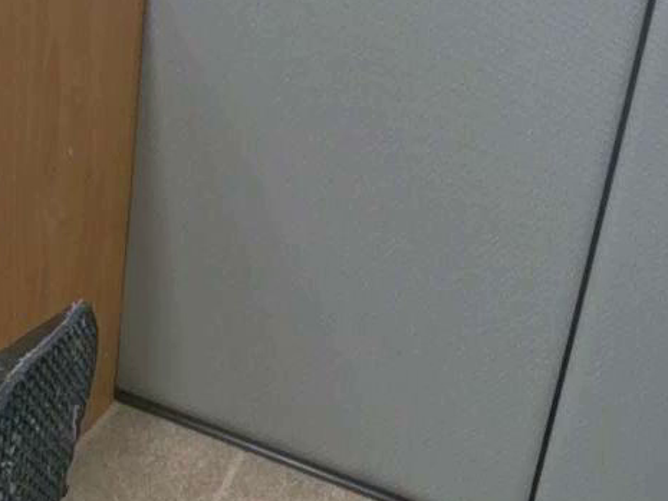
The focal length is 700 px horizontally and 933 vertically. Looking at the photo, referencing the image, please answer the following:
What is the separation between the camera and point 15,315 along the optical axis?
61.8cm

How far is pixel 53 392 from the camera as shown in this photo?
0.104 meters

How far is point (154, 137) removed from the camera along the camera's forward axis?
764mm

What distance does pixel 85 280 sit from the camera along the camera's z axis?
732 millimetres

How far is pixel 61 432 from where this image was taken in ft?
0.347
